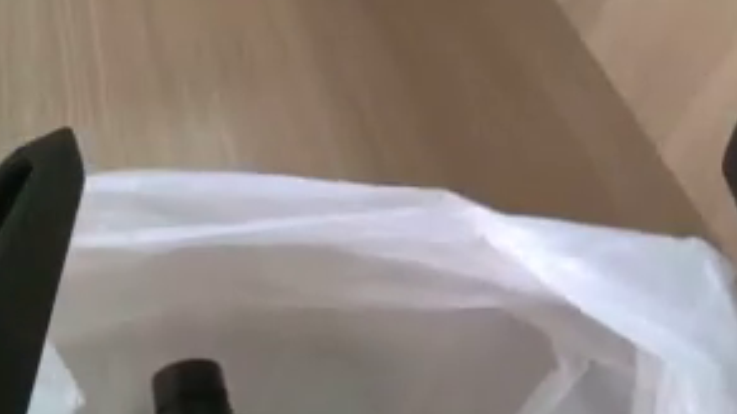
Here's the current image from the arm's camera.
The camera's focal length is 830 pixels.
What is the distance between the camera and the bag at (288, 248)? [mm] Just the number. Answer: 318
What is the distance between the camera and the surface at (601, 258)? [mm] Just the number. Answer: 292
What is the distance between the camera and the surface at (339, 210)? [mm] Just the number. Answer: 307
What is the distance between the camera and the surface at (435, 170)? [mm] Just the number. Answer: 494
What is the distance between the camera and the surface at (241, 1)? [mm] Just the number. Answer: 563
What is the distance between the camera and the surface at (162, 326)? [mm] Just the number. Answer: 410
